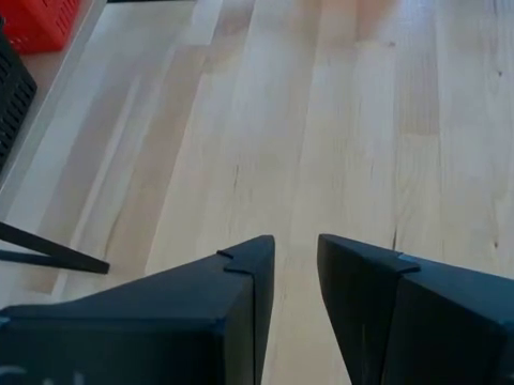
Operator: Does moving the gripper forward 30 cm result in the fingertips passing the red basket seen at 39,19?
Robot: yes
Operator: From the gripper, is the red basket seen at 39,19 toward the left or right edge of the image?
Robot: left
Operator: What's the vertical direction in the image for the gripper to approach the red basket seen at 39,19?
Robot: up
